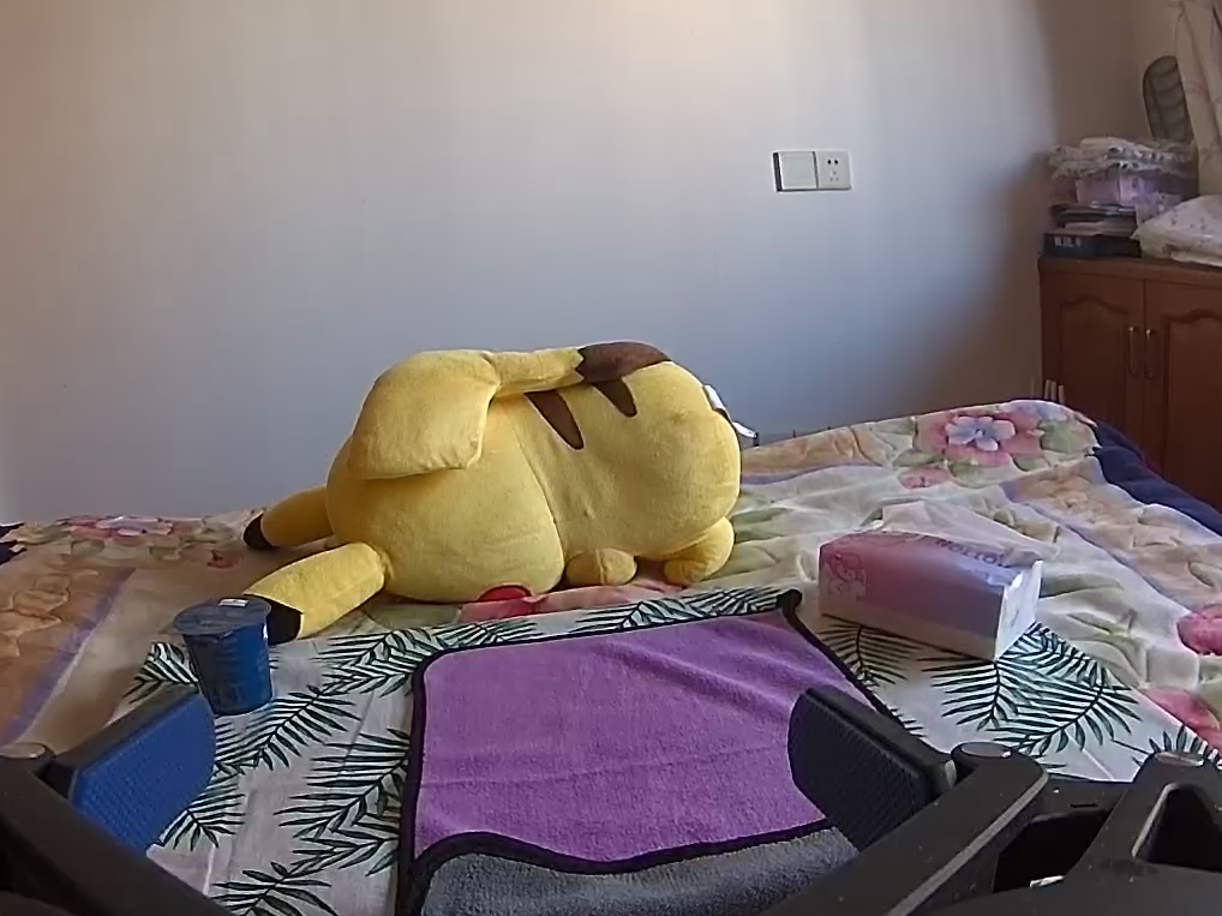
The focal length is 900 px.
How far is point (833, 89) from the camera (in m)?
1.630
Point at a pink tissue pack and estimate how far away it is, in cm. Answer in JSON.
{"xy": [950, 596], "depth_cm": 54.0}
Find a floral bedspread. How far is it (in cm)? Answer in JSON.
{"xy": [42, 650], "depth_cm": 66.0}
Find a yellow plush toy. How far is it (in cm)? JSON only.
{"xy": [475, 476], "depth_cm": 74.9}
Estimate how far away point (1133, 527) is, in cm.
73.9
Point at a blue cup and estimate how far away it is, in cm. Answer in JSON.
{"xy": [222, 633], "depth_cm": 54.7}
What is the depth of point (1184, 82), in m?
1.314
